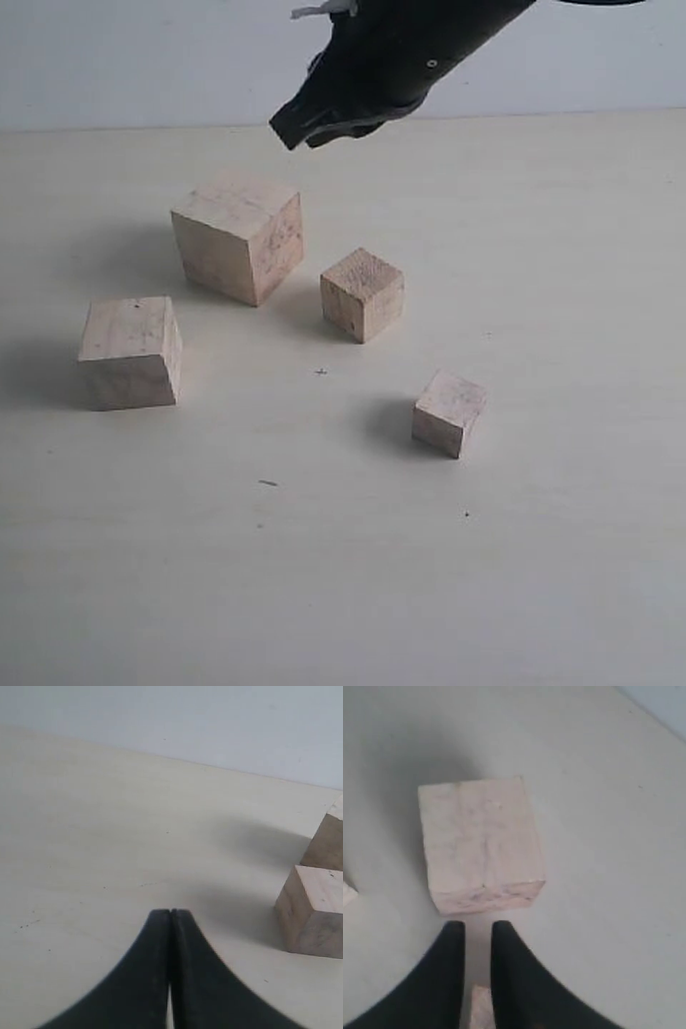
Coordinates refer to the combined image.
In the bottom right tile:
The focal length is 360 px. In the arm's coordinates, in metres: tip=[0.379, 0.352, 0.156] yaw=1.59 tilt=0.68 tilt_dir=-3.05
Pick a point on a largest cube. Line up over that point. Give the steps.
Largest cube: pixel (481, 854)
Spot straight below the gripper: (484, 958)
Gap right in the picture ≈ -0.002 m
Gap up in the picture ≈ 0.061 m
Picture right, in the arm's axes = (cos(yaw), sin(yaw)) = (cos(1.59), sin(1.59)) = (-0.019, 1.000)
Picture up, in the arm's axes = (-sin(yaw), cos(yaw)) = (-1.000, -0.019)
Move = gap right * picture right + gap up * picture up = -0.002 * (-0.019, 1.000) + 0.061 * (-1.000, -0.019) = (-0.061, -0.003) m
Target = tip + move = (0.379, 0.352) + (-0.061, -0.003) = (0.318, 0.349) m
Length of the move = sqrt((-0.061)^2 + (-0.003)^2) = 0.061 m
Already lined up (within 0.02 m)? 0.061 >= 0.02, so no
